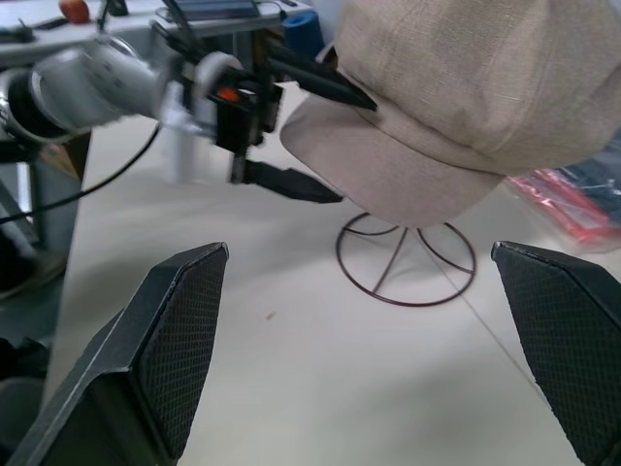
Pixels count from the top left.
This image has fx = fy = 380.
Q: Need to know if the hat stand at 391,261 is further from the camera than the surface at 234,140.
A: Yep
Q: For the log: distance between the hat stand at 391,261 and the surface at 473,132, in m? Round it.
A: 0.20
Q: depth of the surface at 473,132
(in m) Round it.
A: 0.25
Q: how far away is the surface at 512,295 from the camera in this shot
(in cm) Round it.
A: 10
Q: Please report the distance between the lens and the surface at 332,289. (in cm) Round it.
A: 40
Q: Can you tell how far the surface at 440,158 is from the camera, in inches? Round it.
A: 11
